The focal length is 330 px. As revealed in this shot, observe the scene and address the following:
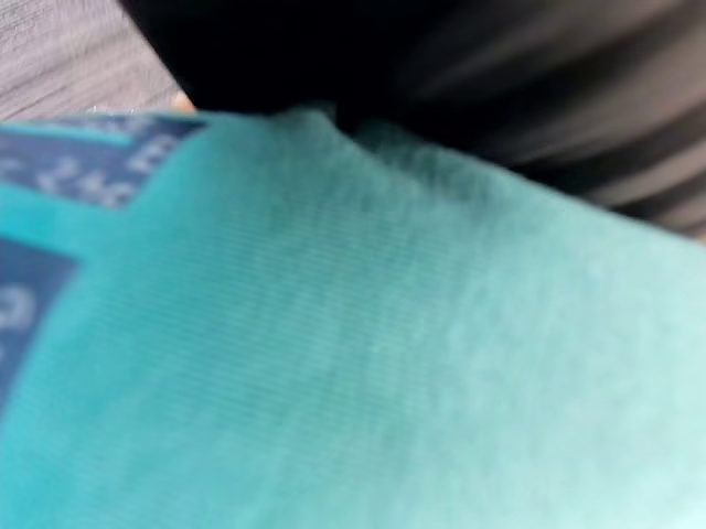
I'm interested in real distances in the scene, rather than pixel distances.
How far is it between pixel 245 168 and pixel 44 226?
3.8 cm

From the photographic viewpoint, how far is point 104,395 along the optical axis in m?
0.054

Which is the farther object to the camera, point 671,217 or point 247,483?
point 671,217

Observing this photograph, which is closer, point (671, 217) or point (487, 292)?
point (487, 292)

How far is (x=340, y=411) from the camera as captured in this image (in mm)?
55

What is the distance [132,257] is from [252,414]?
3.6 cm

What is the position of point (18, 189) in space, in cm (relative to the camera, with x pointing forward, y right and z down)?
(6.3, -6.6, -1.6)

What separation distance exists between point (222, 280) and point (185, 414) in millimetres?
23

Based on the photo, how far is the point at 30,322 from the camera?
5.6cm

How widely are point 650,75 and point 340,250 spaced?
2.39 inches

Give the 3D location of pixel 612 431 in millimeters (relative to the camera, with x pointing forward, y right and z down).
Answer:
(61, 45, 28)

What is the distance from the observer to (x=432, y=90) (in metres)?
0.069

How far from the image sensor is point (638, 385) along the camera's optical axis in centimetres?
6.4

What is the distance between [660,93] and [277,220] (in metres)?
0.070

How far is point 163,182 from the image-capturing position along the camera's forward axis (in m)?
0.066

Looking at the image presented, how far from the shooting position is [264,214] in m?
0.055

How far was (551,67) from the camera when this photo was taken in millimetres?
65

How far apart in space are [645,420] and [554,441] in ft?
0.066

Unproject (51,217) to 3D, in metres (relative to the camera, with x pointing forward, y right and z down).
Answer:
(0.062, -0.058, -0.011)

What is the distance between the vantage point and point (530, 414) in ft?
0.192
